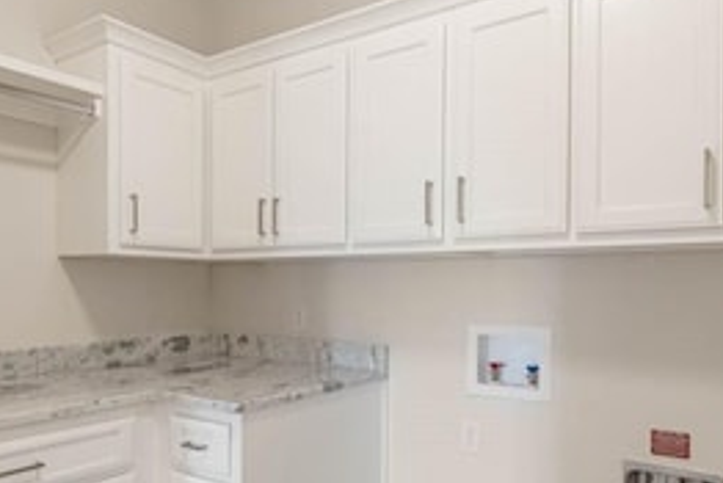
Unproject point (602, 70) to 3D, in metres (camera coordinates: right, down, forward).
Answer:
(0.64, -0.45, 1.73)

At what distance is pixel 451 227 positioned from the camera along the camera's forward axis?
195cm

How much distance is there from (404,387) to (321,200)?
831 millimetres

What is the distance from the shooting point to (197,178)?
8.31 ft

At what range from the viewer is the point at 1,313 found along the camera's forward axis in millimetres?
2139

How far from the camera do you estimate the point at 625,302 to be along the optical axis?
2024mm

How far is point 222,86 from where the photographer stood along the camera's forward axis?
2.53m

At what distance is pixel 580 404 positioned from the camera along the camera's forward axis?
207 centimetres

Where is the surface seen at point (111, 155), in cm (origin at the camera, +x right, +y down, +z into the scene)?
(-94, -31, 220)

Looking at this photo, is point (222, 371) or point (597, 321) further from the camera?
point (222, 371)

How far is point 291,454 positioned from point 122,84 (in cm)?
148

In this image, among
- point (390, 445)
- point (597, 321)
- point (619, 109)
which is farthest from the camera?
point (390, 445)

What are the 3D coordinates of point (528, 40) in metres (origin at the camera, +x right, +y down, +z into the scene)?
(0.48, -0.58, 1.85)

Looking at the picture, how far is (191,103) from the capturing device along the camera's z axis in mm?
2524

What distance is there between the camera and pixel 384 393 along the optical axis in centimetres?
245

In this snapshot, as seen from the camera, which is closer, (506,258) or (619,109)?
(619,109)

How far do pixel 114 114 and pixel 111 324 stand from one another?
2.96 feet

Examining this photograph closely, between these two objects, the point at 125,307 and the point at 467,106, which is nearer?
the point at 467,106

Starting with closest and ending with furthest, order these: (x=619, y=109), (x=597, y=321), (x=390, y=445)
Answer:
1. (x=619, y=109)
2. (x=597, y=321)
3. (x=390, y=445)

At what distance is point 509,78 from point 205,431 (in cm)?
144

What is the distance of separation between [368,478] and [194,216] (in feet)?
4.23

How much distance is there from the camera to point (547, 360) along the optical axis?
2.14 m

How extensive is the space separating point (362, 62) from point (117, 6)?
1240mm
